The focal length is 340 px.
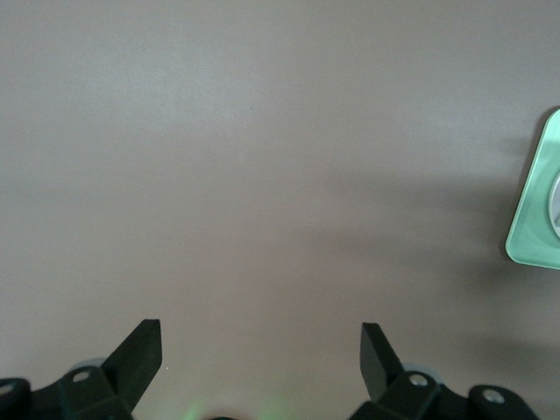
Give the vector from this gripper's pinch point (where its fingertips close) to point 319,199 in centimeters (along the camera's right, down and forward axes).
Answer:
(7.3, -8.7, 41.0)

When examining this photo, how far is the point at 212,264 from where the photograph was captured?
605 mm

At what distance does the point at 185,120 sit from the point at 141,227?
202 millimetres

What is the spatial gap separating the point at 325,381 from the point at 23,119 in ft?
2.323

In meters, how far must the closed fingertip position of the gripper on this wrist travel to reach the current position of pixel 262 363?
0.536

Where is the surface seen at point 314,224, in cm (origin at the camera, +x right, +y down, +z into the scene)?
(5.5, 1.8, 58.5)

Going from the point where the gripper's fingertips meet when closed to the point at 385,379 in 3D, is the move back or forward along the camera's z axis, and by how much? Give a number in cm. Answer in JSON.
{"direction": "back", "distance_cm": 5.0}

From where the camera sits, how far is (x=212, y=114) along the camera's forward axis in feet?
1.787

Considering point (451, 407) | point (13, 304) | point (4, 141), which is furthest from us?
point (13, 304)

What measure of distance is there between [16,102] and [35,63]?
0.072 meters

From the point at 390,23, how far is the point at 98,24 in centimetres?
44.7

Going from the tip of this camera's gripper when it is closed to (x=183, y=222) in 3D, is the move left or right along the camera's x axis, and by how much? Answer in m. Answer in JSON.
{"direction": "left", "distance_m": 0.162}

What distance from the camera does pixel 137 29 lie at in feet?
1.695

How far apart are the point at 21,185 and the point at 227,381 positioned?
0.515m

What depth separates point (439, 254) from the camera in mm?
595

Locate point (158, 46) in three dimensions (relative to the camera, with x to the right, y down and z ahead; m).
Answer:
(-0.192, -0.259, 0.522)

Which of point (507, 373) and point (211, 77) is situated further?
point (507, 373)

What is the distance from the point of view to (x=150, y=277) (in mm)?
612

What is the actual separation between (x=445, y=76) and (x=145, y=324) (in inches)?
22.07

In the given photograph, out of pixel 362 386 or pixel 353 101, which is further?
pixel 362 386

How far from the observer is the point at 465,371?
2.127 feet

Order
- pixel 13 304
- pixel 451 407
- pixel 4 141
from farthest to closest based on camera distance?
pixel 13 304, pixel 4 141, pixel 451 407

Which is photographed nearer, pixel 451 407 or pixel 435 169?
pixel 451 407

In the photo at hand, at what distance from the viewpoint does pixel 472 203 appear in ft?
1.880

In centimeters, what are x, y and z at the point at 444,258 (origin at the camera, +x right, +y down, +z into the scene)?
(28.5, 7.9, 59.7)

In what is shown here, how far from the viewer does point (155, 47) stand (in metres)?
0.523

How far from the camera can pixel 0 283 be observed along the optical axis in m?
0.619
